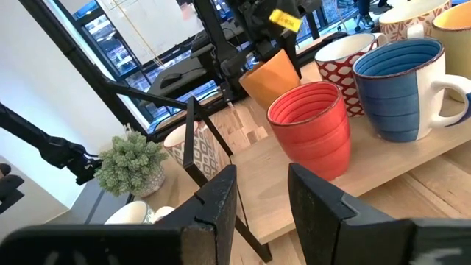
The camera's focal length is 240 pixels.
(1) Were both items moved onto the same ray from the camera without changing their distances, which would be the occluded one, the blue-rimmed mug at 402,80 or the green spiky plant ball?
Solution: the green spiky plant ball
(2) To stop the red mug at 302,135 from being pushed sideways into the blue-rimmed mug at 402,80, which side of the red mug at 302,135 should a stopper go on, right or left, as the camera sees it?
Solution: right
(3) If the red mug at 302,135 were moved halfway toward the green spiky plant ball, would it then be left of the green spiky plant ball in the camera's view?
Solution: no
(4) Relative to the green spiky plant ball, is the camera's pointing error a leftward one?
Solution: no
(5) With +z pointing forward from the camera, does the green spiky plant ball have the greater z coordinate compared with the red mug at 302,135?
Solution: yes
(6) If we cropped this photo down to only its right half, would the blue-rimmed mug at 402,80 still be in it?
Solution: yes
